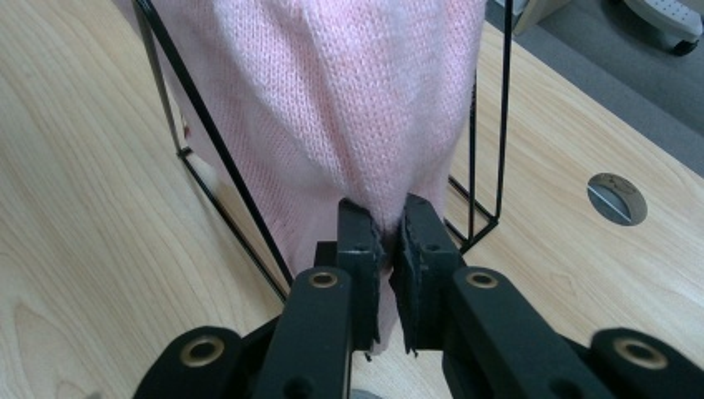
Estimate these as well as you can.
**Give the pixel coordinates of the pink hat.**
(349,92)

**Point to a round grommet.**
(616,198)

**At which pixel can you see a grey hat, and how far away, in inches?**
can't see any grey hat

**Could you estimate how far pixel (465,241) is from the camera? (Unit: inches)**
10.3

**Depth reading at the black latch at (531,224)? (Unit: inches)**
not in the image

